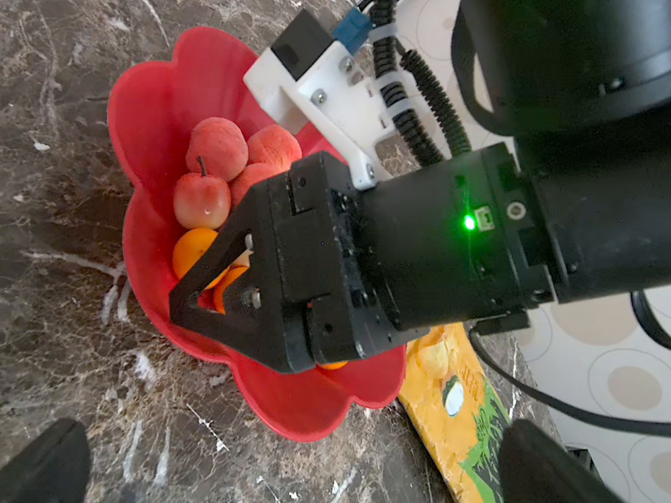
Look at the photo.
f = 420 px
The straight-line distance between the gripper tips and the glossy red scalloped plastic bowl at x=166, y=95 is 20.4 centimetres.
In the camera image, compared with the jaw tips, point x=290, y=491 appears lower.
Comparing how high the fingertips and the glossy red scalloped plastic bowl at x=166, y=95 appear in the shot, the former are lower.
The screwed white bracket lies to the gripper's right.
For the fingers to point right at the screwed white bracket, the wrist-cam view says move up.
